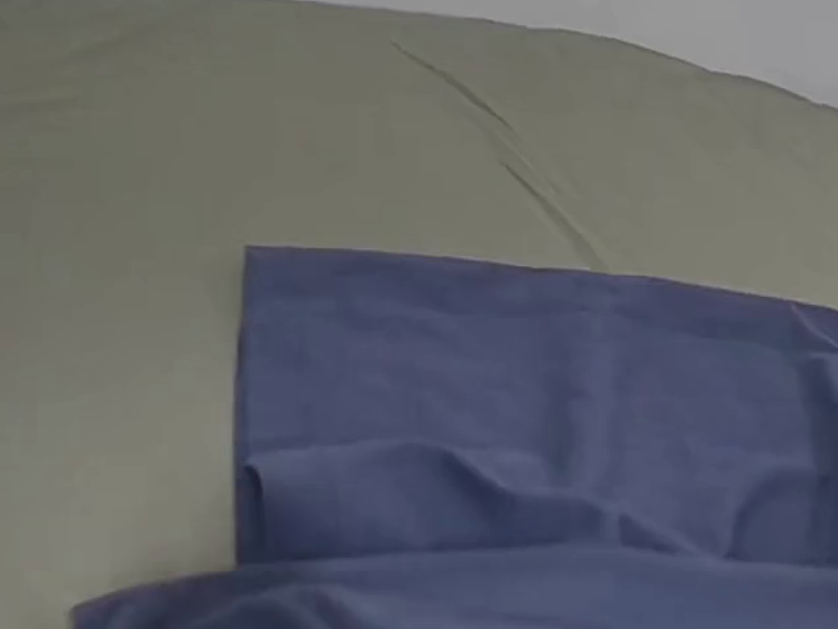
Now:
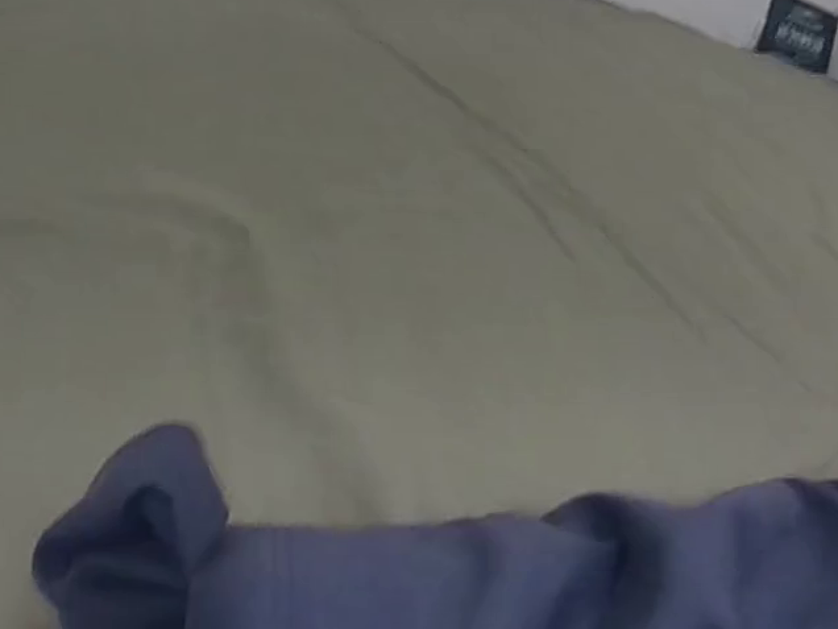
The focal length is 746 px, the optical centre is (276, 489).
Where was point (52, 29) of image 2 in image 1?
[74, 150]
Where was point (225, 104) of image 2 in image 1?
[281, 342]
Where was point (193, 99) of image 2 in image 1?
[232, 328]
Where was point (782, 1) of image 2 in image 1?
out of view
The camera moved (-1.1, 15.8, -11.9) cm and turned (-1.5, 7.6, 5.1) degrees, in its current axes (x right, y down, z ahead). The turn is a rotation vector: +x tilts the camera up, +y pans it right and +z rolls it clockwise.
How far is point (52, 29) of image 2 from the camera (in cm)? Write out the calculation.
In image 1: (74, 150)
Lens distortion: too large to triangulate
Estimated depth ≈ 47.7 cm
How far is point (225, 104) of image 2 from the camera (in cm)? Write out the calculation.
In image 1: (281, 342)
Lens distortion: too large to triangulate
Estimated depth ≈ 38.8 cm
